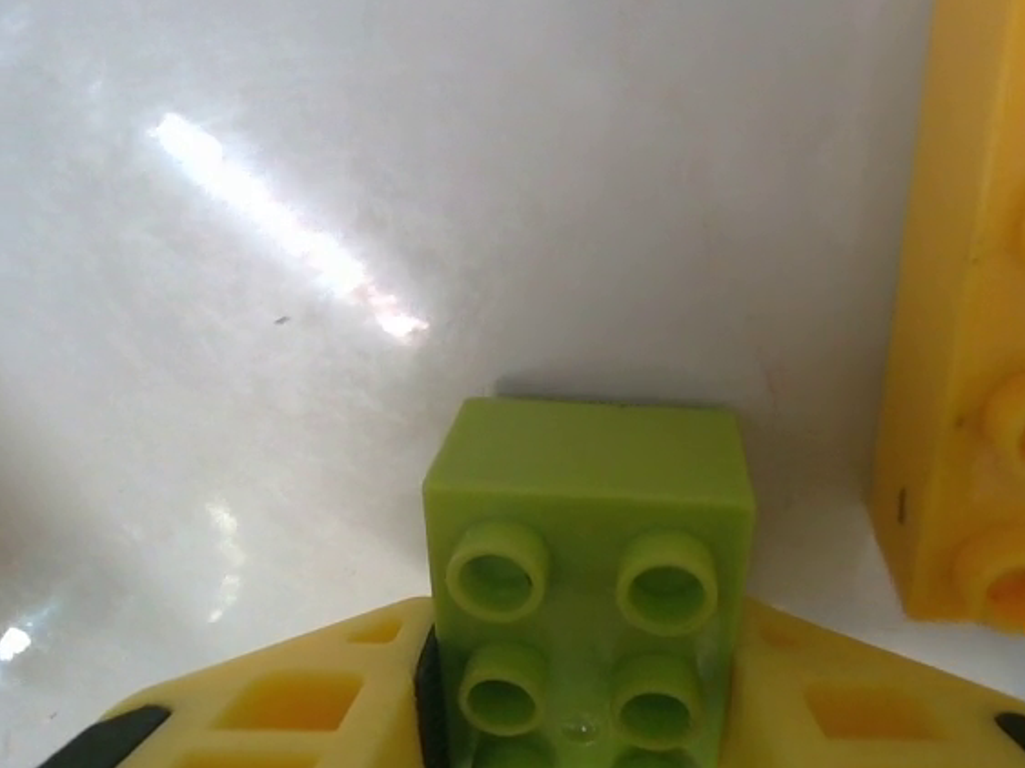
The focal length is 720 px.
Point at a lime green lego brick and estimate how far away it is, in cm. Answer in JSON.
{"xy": [585, 688], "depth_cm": 7.9}
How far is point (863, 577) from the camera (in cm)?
9.2
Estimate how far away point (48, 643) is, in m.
0.124
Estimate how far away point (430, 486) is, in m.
0.072
